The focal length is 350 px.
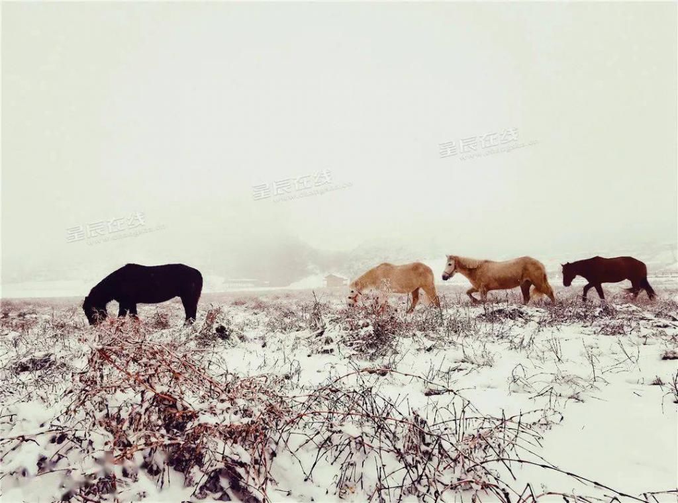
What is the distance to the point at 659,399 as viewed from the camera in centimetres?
328

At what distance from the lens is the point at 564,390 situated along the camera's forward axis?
3.65m

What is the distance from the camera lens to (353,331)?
620cm

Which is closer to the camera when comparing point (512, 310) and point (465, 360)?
point (465, 360)

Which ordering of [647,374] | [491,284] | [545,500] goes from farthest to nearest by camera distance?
[491,284] > [647,374] > [545,500]

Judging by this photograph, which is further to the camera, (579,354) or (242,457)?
(579,354)

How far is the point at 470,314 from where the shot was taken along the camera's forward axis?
9.23 metres

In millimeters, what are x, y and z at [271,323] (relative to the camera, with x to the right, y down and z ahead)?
(-1692, 1825, 8859)

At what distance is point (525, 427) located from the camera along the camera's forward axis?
2.52 m

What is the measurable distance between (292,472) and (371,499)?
53cm

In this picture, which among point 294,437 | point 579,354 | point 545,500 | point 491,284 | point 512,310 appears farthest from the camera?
point 491,284

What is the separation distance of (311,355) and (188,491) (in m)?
3.62

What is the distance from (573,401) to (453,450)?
1.91 meters

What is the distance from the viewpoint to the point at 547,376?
13.6ft

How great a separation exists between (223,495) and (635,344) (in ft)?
19.9

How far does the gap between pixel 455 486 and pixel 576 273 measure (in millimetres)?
12229

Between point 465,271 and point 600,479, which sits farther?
point 465,271

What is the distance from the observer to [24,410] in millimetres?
2443

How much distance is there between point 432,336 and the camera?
623 cm

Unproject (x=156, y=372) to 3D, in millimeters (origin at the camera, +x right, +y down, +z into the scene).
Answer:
(-1114, 742, 2150)

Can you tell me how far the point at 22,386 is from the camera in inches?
138

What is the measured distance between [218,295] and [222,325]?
44.6 feet

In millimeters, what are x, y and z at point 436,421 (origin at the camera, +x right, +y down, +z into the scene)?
(787, 1374, 2836)
